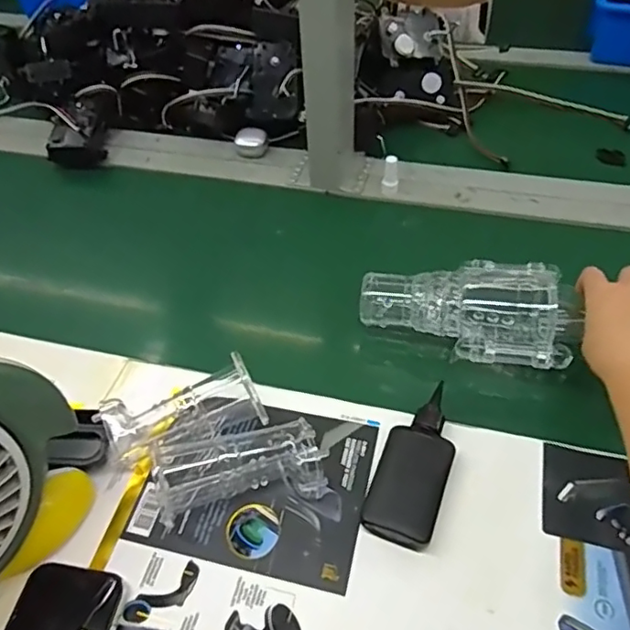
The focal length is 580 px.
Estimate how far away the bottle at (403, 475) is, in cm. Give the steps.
Endpoints: (442, 381), (389, 541)
Actual size ≈ 13.9 cm
Apparent size = √((442 - 389)² + (541 - 381)²) = 169 px
Depth = focal length × actual size / apparent size = 580 × 13.9 / 169 = 47.7 cm
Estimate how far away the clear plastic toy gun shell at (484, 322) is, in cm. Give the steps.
Endpoints: (359, 298), (583, 320)
Actual size ≈ 21.6 cm
Apparent size = √((583 - 359)² + (320 - 298)²) = 225 px
Depth = focal length × actual size / apparent size = 580 × 21.6 / 225 = 55.7 cm
